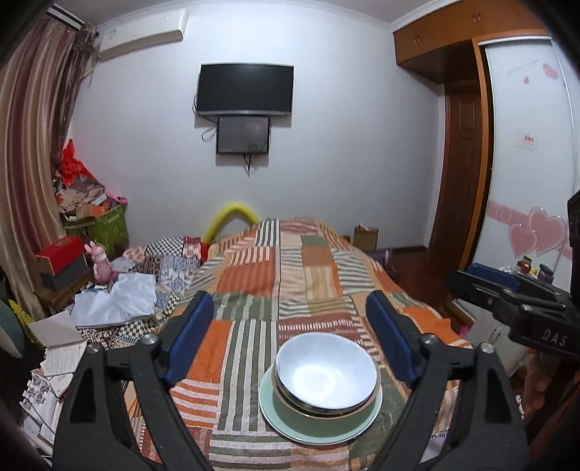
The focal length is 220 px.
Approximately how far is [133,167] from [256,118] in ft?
3.569

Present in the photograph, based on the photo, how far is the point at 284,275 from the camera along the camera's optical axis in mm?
696

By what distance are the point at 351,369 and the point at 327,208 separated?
1718mm

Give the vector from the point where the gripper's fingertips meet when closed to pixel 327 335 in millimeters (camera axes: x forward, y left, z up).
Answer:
(196, -58, -127)

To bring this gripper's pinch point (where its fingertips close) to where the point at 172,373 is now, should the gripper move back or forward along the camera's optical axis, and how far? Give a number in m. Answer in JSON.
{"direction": "back", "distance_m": 0.067}

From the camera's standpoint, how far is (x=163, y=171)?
1.525m

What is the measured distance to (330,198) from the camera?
1909 mm

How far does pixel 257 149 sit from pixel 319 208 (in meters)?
0.736

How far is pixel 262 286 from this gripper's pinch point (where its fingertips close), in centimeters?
51.7

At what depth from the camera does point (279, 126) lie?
161.0 cm

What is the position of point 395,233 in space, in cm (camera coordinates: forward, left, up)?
(220.7, -112.6, 0.2)

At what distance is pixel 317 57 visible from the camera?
1442 millimetres

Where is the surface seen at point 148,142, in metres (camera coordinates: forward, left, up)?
(1.413, 1.142, 0.732)

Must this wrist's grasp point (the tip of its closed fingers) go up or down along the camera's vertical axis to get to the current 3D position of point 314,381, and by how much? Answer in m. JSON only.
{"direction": "down", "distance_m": 0.186}

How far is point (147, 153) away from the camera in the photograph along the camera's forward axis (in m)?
1.438

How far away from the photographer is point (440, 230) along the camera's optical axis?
2065 millimetres

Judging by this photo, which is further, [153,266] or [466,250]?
[466,250]

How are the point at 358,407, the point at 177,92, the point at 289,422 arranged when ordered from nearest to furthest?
the point at 358,407, the point at 289,422, the point at 177,92

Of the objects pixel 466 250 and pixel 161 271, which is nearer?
pixel 161 271

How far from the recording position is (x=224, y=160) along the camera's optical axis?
1614 mm

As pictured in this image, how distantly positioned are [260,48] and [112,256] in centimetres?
189.5

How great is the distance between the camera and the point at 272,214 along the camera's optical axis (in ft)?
6.060

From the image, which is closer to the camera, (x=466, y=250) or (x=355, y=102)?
(x=466, y=250)

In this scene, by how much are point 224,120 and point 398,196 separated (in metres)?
1.754

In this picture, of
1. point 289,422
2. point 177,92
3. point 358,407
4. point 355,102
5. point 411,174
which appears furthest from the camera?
point 411,174

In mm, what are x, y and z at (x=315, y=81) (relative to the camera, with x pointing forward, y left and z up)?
(1524, -209, 1265)

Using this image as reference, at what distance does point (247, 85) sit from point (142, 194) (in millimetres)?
1209
